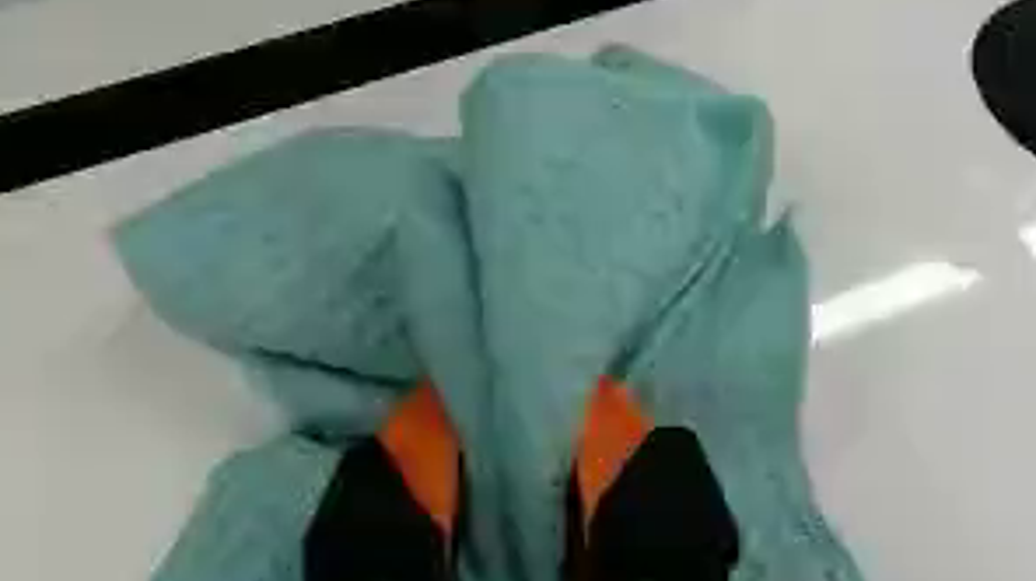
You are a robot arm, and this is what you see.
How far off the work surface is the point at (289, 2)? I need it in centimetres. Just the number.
0.0
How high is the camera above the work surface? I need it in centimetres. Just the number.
20.6
